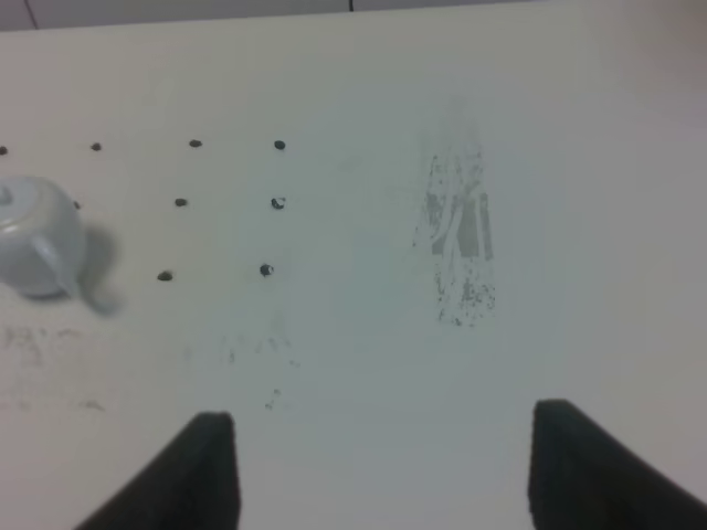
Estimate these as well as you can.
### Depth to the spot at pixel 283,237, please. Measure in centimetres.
Close to 49.5 cm.

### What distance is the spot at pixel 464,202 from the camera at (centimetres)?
50.3 cm or so.

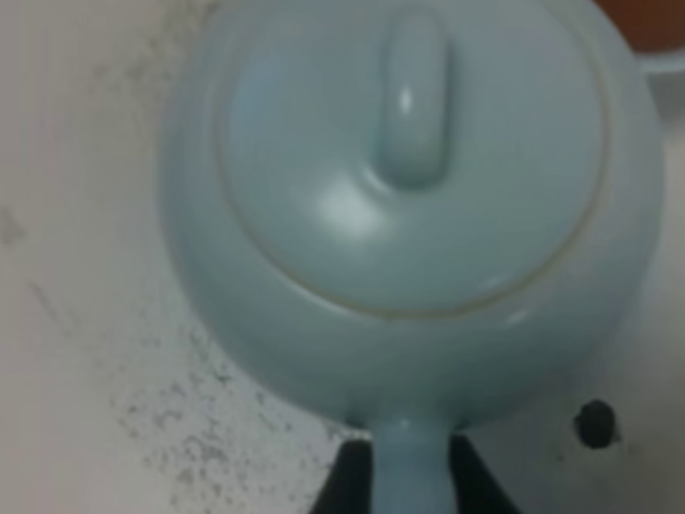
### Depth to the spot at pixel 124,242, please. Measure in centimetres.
Close to 21.0 cm.

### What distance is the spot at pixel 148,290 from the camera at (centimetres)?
20.6 cm or so.

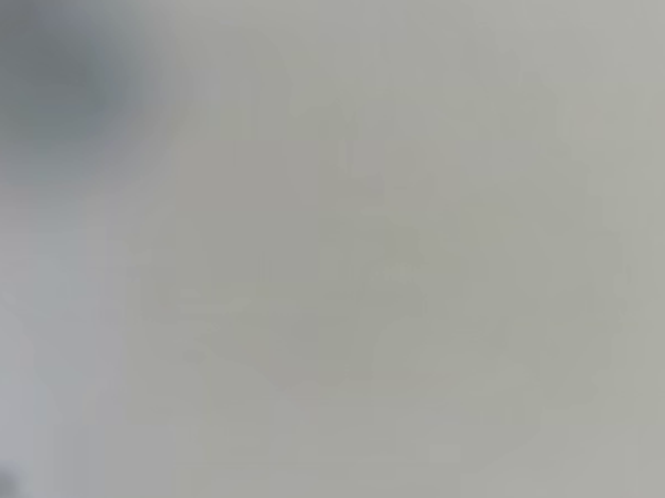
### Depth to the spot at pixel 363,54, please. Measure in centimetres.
Close to 34.3 cm.

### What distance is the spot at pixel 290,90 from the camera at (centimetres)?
35.6 cm or so.

